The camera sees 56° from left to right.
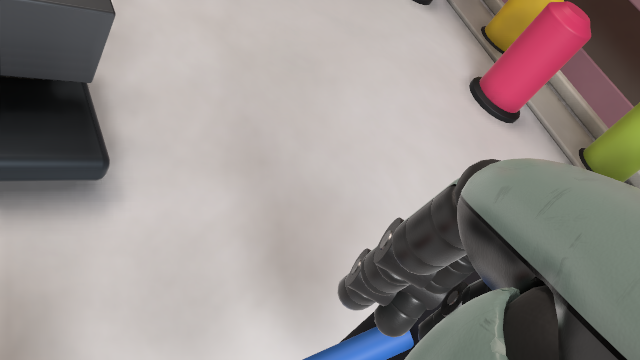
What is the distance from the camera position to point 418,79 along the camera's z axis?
1.02 metres

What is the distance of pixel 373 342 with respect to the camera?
0.35 m

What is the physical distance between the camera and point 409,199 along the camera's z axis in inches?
31.07

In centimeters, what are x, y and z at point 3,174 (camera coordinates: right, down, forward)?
(-25.1, -0.4, 48.1)

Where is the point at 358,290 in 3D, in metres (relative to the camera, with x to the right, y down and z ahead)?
(0.013, 0.036, 0.199)

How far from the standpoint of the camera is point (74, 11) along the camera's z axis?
18.59 inches

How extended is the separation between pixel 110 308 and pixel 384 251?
1.224 ft

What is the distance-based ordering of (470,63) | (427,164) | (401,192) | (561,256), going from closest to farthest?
(561,256), (401,192), (427,164), (470,63)

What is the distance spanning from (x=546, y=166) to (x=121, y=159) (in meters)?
0.53

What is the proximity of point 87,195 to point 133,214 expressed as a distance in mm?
43

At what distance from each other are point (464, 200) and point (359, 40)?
0.91m

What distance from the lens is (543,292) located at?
0.288ft

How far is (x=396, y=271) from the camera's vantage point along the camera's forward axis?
17.7cm

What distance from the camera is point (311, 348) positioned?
1.841 feet

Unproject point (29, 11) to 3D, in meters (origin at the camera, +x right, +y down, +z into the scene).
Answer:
(-0.219, -0.127, 0.456)

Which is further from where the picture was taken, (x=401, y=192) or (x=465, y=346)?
(x=401, y=192)

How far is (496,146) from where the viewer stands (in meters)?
1.01

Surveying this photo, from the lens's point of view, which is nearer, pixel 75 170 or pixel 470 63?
pixel 75 170

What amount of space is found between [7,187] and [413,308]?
424 millimetres

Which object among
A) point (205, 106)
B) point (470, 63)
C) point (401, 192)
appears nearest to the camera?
point (205, 106)

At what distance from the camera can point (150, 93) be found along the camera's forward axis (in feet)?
2.21

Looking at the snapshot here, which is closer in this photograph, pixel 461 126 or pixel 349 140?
pixel 349 140

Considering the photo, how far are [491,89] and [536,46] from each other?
10.7 centimetres
